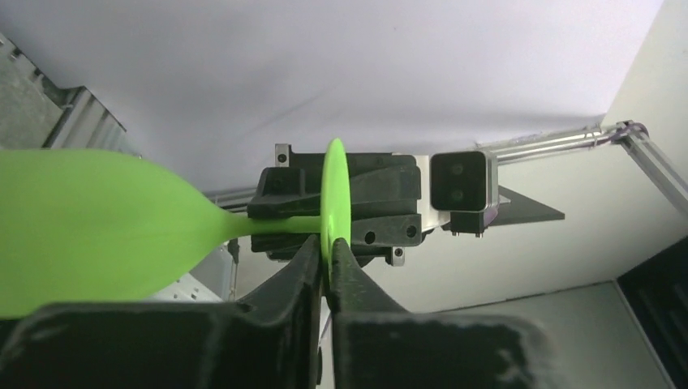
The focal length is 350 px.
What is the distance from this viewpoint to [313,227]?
0.532 feet

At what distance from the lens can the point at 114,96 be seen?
0.539 meters

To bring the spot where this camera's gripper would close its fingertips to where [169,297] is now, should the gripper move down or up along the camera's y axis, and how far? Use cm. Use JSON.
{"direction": "down", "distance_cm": 9.4}

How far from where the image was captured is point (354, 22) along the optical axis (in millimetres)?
480

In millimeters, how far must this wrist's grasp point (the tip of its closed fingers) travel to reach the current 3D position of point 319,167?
91

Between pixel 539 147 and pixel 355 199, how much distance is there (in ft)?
2.016

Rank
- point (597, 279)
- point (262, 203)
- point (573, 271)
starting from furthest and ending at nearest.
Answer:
point (597, 279), point (573, 271), point (262, 203)

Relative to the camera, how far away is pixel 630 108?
0.774 meters

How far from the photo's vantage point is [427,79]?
1.847ft

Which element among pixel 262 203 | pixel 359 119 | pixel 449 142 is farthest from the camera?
pixel 449 142

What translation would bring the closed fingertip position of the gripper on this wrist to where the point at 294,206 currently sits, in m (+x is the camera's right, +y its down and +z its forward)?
(-0.016, -0.013, 0.008)

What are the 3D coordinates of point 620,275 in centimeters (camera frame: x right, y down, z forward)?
(171.5, 48.6, 214.1)

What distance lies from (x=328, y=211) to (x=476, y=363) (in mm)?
101

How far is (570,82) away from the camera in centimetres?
59.4

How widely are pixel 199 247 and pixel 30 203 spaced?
2.42 inches

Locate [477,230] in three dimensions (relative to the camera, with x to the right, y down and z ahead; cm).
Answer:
(9.5, 2.4, 24.6)

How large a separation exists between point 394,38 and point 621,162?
99.8cm

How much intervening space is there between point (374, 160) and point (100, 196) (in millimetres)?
155

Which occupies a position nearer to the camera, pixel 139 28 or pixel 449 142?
pixel 139 28

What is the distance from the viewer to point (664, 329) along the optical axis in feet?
6.917

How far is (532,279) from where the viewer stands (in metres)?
2.002

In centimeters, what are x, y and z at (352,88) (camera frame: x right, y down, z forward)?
(1.5, -17.4, 56.5)

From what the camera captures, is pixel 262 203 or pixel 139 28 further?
pixel 139 28

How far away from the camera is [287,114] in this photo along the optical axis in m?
0.595

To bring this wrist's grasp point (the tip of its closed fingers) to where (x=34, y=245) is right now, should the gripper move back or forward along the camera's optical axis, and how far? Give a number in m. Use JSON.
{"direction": "back", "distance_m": 0.022}

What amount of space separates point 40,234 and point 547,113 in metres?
0.733
